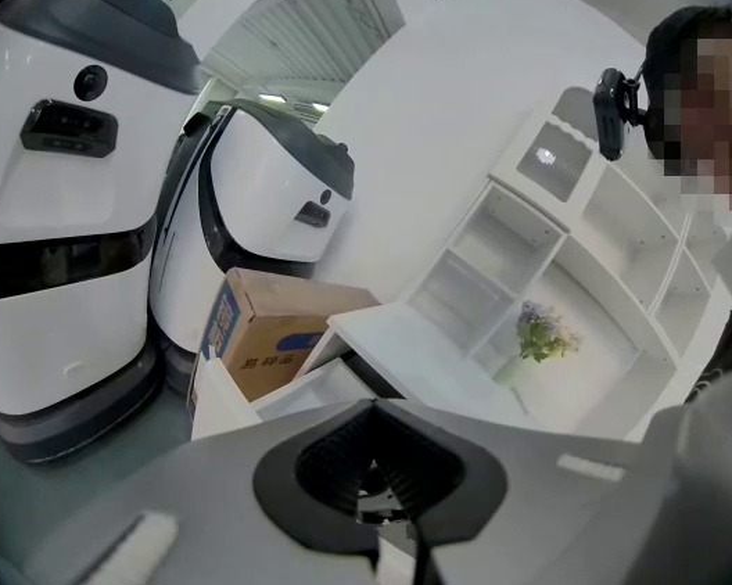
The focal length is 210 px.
What's the depth of the spot at column 246, row 183 in this frame?
(A) 30.1 centimetres
(B) 76.5 centimetres
(C) 18.9 centimetres
(D) 48.0 centimetres
(D) 48.0 centimetres
What's the depth of the spot at column 280, row 219 in this frame?
(A) 18.6 centimetres
(B) 32.6 centimetres
(C) 57.1 centimetres
(D) 100.0 centimetres
(C) 57.1 centimetres
What's the depth of the spot at column 505, row 420 in this frame?
(A) 19.9 centimetres
(B) 10.0 centimetres
(C) 39.9 centimetres
(D) 5.0 centimetres
(C) 39.9 centimetres
What's the depth of the spot at column 549, row 384 in this frame?
(A) 117.6 centimetres
(B) 35.3 centimetres
(C) 64.4 centimetres
(D) 19.3 centimetres
(C) 64.4 centimetres
What's the depth of the spot at column 351, row 302 in this frame?
(A) 37.8 centimetres
(B) 20.5 centimetres
(C) 11.1 centimetres
(D) 69.6 centimetres
(D) 69.6 centimetres
What's the depth of the spot at column 513, row 190 in this frame?
(A) 26.7 centimetres
(B) 96.3 centimetres
(C) 14.0 centimetres
(D) 50.7 centimetres
(D) 50.7 centimetres
From where this photo was taken, how far away is the spot at column 336, row 304?
(A) 61.0 centimetres
(B) 36.6 centimetres
(A) 61.0 centimetres
